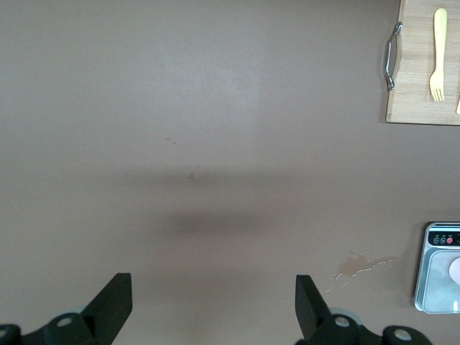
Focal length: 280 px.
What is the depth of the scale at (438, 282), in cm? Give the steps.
Physical span ≈ 19.8 cm
Edges: (437, 222), (437, 313)
Span in pixels = 313 - 222 = 91 px
Depth = focal length * physical span / span in pixels = 280 * 19.8 / 91 = 60.9 cm
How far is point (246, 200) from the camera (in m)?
0.553
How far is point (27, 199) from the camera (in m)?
0.523
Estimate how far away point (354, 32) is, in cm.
50.9
